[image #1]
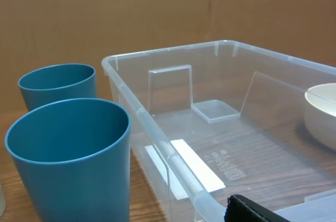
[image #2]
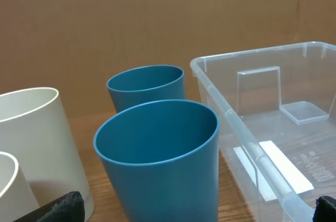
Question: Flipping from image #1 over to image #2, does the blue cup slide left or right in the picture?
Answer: Right.

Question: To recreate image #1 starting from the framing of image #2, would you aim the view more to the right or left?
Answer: Right.

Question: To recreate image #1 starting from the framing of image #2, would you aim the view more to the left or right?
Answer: Right.

